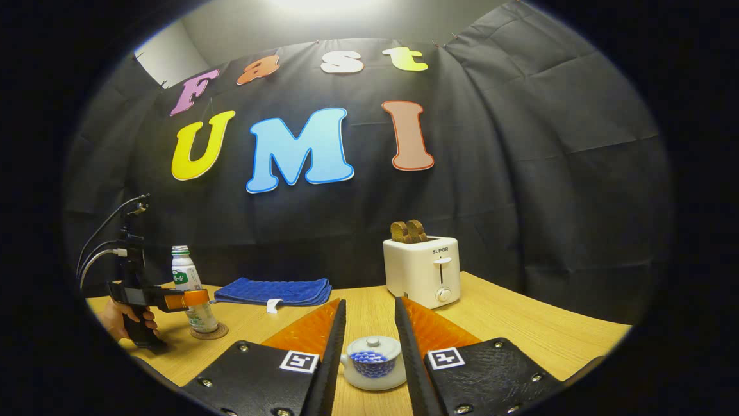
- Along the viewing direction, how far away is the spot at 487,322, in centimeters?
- 25.9 cm from the camera.
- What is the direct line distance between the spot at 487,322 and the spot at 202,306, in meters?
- It's about 0.509 m.
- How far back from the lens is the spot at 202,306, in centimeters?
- 23.1 cm, roughly.
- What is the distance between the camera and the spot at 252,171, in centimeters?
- The camera is 59.3 cm from the spot at 252,171.
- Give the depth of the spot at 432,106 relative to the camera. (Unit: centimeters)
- The spot at 432,106 sits about 70.3 cm away.
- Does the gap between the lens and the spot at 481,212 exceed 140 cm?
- nope
